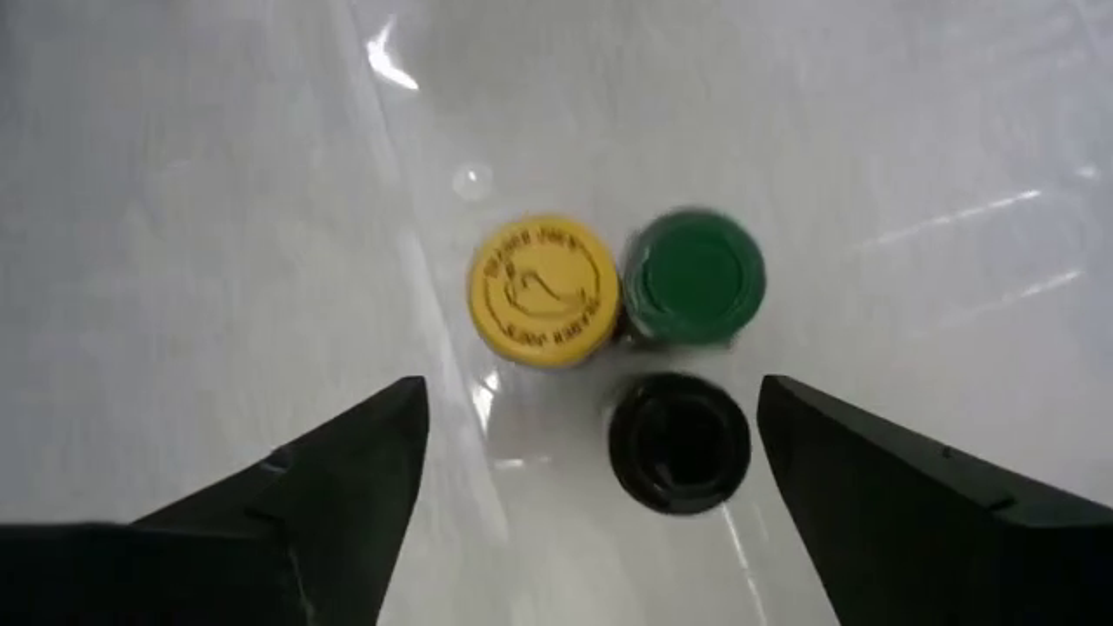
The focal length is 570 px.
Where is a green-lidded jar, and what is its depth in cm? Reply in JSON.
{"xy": [693, 277], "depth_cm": 18.0}
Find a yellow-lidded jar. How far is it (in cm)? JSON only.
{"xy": [545, 289], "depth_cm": 18.2}
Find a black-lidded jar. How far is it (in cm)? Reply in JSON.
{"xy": [679, 442], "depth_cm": 18.2}
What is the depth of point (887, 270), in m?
0.285
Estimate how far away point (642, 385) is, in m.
0.191
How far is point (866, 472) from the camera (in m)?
0.076
